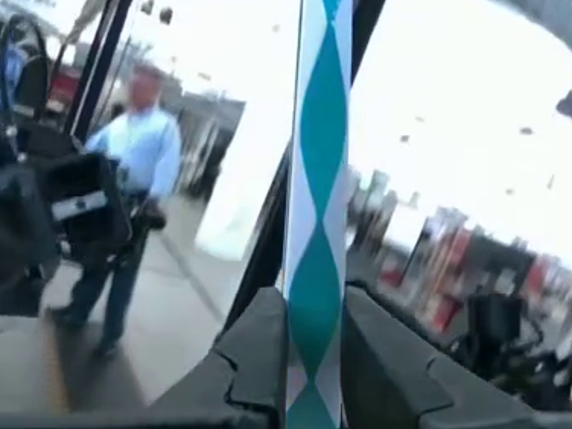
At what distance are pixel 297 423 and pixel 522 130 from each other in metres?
4.352

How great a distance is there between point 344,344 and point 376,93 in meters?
4.210

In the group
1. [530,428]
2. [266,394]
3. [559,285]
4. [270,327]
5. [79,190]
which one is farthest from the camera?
[559,285]

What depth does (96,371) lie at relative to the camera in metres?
2.764

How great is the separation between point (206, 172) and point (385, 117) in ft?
5.824

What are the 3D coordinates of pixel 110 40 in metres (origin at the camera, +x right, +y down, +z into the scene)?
(-0.594, -0.587, 1.659)

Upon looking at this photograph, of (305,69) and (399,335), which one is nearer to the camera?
(399,335)

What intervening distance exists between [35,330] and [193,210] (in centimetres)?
213.0

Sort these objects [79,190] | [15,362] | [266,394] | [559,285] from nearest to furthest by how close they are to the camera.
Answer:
[266,394]
[79,190]
[15,362]
[559,285]

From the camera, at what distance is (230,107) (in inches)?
185.47

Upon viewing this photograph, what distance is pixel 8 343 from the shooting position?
8.824ft

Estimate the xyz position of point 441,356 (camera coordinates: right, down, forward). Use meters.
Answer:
(0.023, 0.021, 0.074)

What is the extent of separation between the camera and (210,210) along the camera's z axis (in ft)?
16.568

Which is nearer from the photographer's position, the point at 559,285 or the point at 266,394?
the point at 266,394

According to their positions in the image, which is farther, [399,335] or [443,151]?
[443,151]

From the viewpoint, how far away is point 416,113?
4.087m

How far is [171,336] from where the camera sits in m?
3.606

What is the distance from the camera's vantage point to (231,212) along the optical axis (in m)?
5.075

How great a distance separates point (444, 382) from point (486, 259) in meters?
4.304

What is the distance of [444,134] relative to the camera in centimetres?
407.8

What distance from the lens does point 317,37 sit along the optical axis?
104 mm

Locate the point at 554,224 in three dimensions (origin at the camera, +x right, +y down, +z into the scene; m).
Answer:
(2.139, 0.080, 3.968)

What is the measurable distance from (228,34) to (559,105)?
9.156 ft
